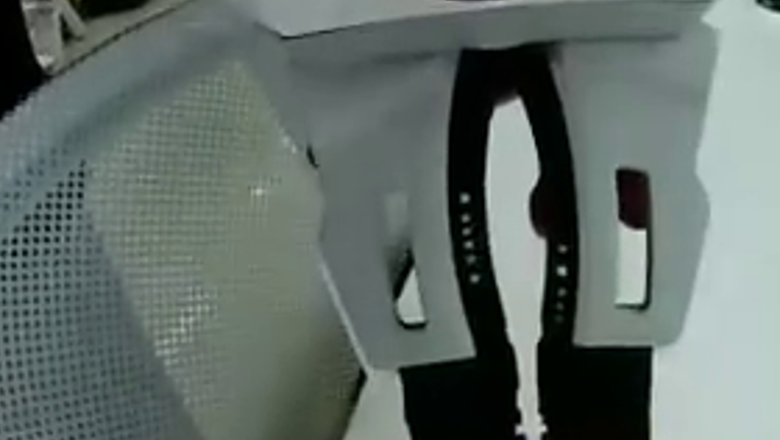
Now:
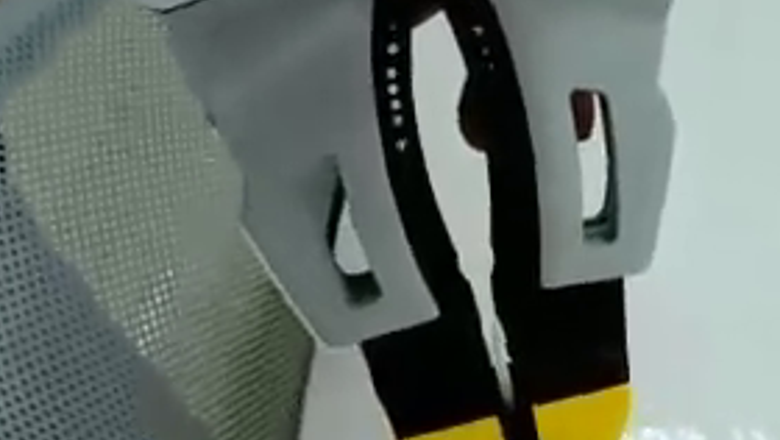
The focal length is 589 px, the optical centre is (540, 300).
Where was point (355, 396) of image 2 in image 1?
out of view
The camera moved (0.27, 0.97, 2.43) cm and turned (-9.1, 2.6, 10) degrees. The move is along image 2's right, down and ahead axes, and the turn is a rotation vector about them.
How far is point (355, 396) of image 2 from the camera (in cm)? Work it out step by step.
In image 1: out of view, so can't triangulate
Depth ≈ 20.5 cm
